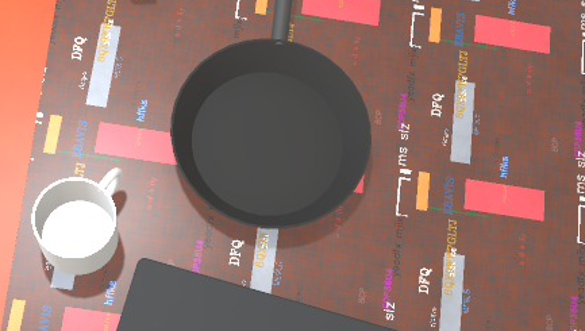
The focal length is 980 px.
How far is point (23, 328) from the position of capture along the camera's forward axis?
3.583ft

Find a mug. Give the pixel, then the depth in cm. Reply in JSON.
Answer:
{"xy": [77, 223], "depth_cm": 113.4}

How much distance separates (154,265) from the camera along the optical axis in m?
1.124

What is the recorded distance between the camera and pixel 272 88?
1.223 metres

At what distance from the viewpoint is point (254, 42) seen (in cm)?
119.5

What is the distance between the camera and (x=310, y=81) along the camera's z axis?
122.7 cm

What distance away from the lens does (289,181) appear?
1.188m

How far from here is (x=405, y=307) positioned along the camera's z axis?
1.165 meters
